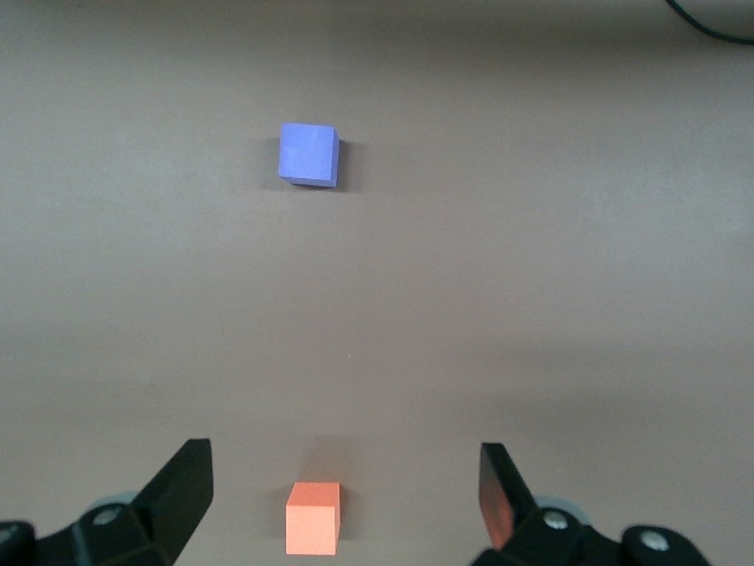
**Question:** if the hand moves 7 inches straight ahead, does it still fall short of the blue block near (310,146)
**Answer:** yes

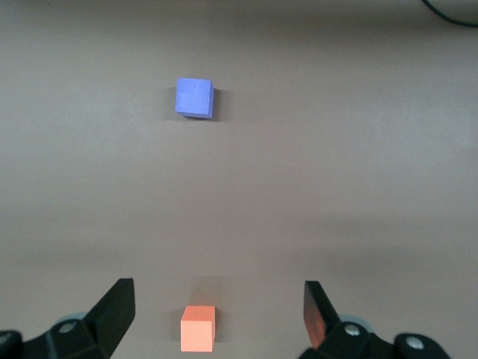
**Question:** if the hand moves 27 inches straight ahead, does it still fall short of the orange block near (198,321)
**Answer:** no

